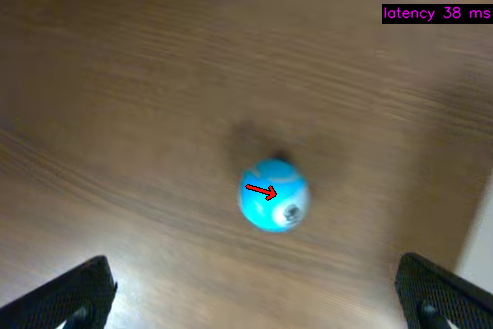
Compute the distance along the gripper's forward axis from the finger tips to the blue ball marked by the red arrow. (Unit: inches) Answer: 5
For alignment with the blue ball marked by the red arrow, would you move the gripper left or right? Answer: right
